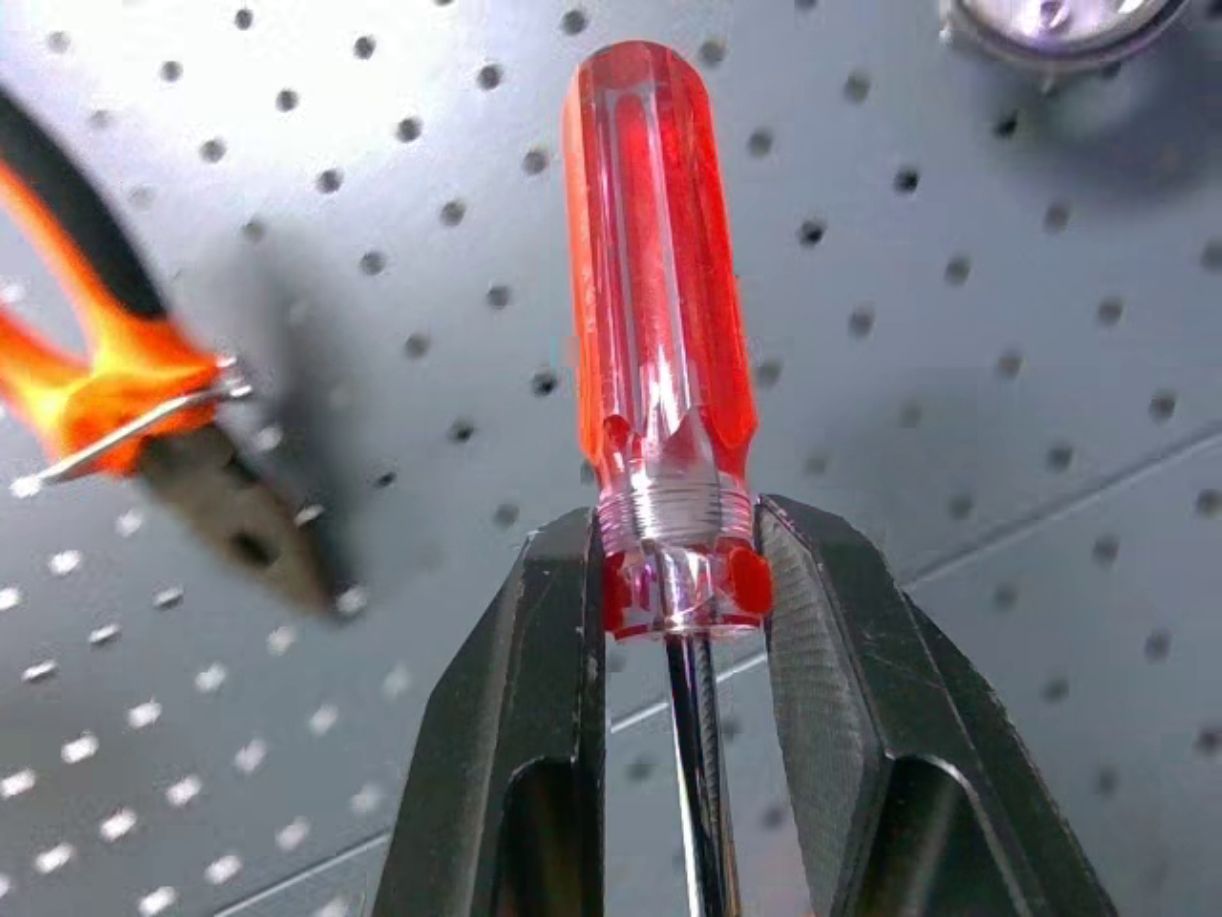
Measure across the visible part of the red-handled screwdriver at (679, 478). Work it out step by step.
Real size ≈ 1.9 cm
Opposite edges: (600, 486), (743, 472)
Size in pixels = √((743 − 600)² + (486 − 472)²) = 144 px
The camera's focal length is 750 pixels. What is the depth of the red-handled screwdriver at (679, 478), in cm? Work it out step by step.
Distance = focal length × real size ÷ size in pixels = 750 × 1.9 ÷ 144 = 9.9 cm
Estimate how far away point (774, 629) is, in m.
0.093
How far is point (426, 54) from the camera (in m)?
0.198
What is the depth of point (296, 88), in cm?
20.3
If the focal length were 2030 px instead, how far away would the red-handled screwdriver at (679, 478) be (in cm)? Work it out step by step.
Distance = focal length × real size ÷ size in pixels = 2030 × 1.9 ÷ 144 = 26.8 cm
